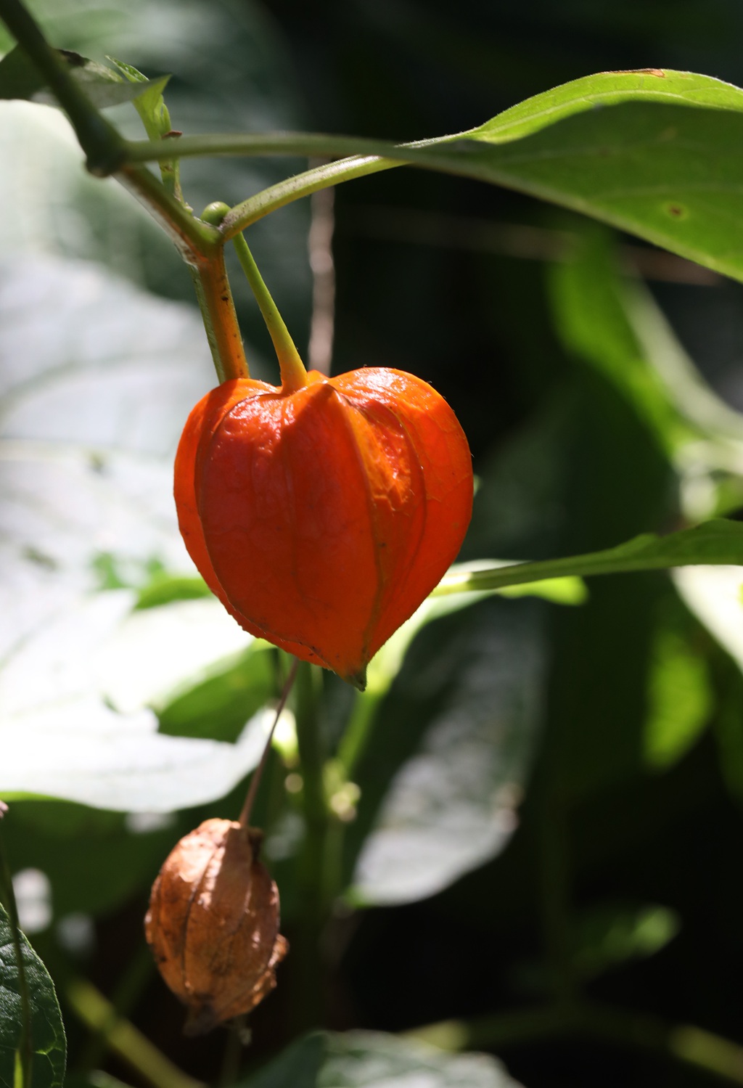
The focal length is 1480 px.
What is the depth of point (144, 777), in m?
0.267
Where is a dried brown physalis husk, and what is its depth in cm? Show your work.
Location: (217, 924)
Edge pixels: (215, 819), (217, 1022)
Span in the image = √((217 - 215)² + (1022 - 819)²) = 203 px
True span ≈ 3.3 cm
Depth = focal length × true span / span in the image = 1480 × 3.3 / 203 = 24.1 cm
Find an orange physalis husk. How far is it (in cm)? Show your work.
Location: (324, 507)
Edge pixels: (222, 601), (442, 398)
Span in the image = √((442 - 222)² + (601 - 398)²) = 299 px
True span ≈ 4.3 cm
Depth = focal length × true span / span in the image = 1480 × 4.3 / 299 = 21.3 cm
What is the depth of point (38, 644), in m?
0.303
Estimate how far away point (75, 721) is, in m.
0.278
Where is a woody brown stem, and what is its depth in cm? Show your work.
Location: (268, 747)
Edge pixels: (241, 824), (296, 660)
Span in the image = √((296 - 241)² + (824 - 660)²) = 173 px
True span ≈ 2.9 cm
Depth = focal length × true span / span in the image = 1480 × 2.9 / 173 = 24.8 cm
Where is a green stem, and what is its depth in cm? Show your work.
Location: (311, 848)
Edge pixels: (305, 662), (308, 1027)
Span in the image = √((308 - 305)² + (1027 - 662)²) = 365 px
True span ≈ 7.8 cm
Depth = focal length × true span / span in the image = 1480 × 7.8 / 365 = 31.6 cm
